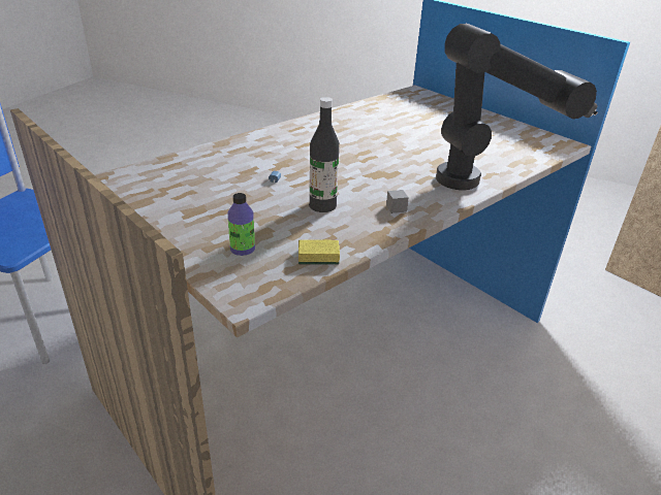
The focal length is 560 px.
more remote of the bottle at (241, 226) and the block at (397, 201): the block
direct distance the block at (397, 201)–the bottle at (241, 226): 0.4 meters
z offset the spot at (536, 107) from the spot at (232, 253): 0.7 meters
the sponge at (318, 252) vs the spot at (433, 2) closest: the sponge at (318, 252)
the spot at (98, 277) distance to camera: 1.4 meters
